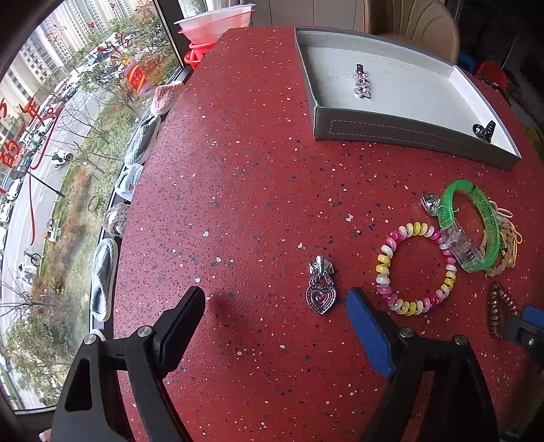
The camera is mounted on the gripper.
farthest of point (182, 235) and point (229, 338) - point (182, 235)
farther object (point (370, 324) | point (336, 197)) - point (336, 197)
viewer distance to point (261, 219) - 14 cm
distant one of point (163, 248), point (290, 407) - point (163, 248)
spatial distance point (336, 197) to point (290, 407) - 15 cm
